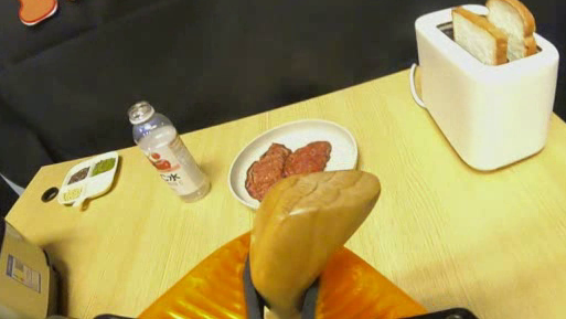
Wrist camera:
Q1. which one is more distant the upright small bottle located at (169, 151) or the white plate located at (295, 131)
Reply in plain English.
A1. The white plate is deeper.

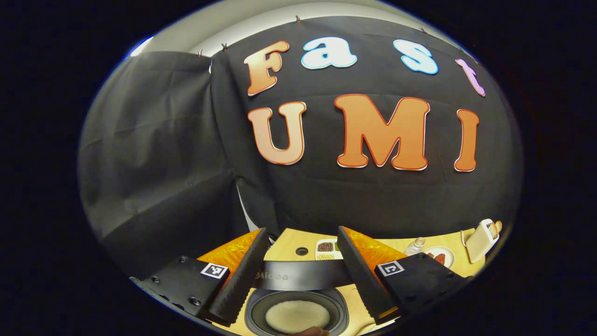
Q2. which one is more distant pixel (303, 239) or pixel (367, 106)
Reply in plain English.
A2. Pixel (303, 239) is deeper.

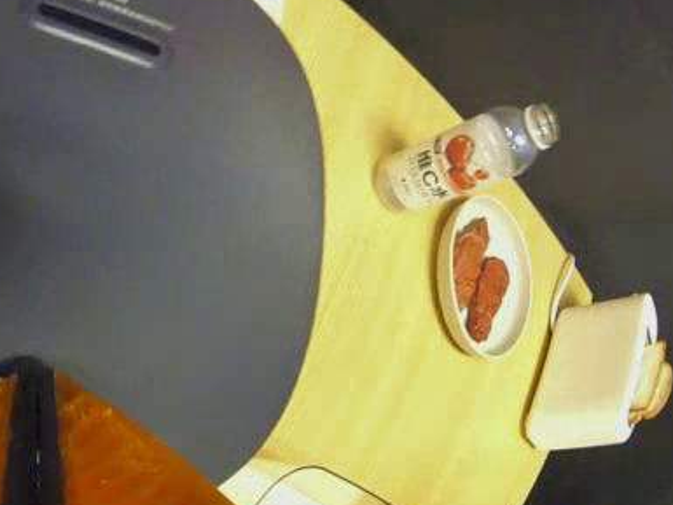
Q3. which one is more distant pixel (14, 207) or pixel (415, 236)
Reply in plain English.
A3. Pixel (415, 236) is deeper.

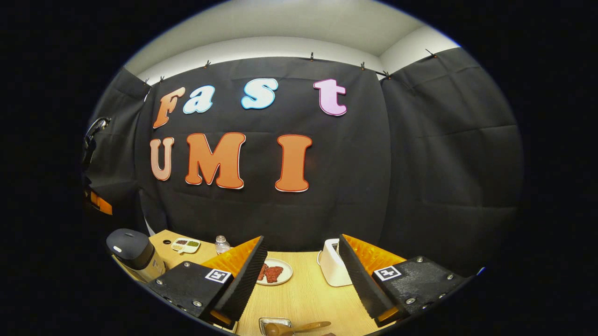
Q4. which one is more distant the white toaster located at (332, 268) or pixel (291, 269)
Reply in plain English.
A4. Pixel (291, 269) is deeper.

